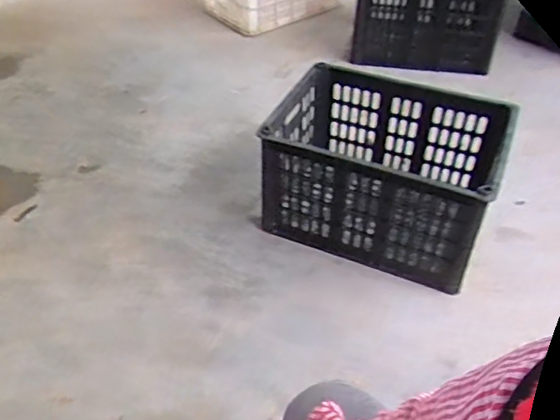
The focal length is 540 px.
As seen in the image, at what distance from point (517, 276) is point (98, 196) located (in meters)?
1.058

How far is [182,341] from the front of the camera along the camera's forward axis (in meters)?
1.093

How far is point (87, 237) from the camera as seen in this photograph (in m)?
1.336

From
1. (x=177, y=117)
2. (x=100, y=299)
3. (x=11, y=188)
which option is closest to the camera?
(x=100, y=299)

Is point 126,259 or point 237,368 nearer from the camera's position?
point 237,368

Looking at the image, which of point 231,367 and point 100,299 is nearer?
point 231,367

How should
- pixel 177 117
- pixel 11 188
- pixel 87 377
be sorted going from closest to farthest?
pixel 87 377 < pixel 11 188 < pixel 177 117

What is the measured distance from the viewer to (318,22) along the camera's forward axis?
90.25 inches

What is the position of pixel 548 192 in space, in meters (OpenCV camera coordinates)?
(0.694, -0.046, 1.384)

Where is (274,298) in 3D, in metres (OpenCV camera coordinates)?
(-0.012, 0.193, 1.165)

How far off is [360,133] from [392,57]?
0.489 m

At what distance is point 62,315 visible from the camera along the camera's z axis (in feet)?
3.682

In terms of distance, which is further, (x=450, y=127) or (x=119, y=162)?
(x=119, y=162)

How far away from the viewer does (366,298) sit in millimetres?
1168

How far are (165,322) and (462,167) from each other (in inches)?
32.05

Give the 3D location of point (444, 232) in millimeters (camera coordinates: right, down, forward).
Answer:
(354, 48, 1153)

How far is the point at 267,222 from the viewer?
1288 millimetres

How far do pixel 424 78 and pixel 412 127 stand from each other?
2.065ft

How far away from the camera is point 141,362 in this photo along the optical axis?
3.426 feet

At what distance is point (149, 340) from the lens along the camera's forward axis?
3.563 ft

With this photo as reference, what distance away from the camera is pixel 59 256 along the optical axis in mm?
1278

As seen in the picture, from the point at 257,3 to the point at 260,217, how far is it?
1.114m

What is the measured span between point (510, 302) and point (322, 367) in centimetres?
43.9
